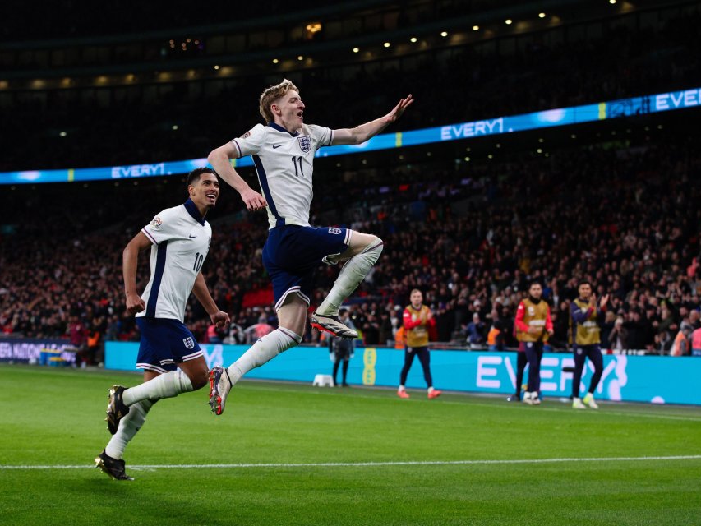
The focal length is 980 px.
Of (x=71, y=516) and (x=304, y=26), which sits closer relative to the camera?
(x=71, y=516)

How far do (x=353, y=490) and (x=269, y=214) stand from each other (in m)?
2.31

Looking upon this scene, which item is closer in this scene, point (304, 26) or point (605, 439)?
point (605, 439)

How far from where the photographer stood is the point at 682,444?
1201cm

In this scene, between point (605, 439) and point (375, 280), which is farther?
point (375, 280)

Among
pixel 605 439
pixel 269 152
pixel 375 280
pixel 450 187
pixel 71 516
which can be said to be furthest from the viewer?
pixel 450 187

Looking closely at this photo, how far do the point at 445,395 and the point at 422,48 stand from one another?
33194 millimetres

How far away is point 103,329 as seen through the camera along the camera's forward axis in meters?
37.6

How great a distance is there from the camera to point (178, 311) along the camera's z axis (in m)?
8.44

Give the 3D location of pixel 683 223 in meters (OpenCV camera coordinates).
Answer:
(9.26, -1.09, 27.32)

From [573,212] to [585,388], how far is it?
40.0ft

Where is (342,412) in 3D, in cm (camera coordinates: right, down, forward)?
(-14, 257, 1697)

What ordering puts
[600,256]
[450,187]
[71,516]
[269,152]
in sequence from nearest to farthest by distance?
[71,516] → [269,152] → [600,256] → [450,187]

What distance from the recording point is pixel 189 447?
1104 cm

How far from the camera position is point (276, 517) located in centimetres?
654

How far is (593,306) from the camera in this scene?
18.0 metres

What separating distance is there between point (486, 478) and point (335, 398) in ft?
39.1

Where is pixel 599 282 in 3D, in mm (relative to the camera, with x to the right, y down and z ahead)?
(6494, 504, 25632)

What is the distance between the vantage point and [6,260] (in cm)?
5526

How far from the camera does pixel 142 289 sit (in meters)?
42.0

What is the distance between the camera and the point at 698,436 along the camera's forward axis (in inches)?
512

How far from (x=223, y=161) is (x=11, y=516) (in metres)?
2.80

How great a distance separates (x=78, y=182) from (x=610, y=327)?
39.7 meters
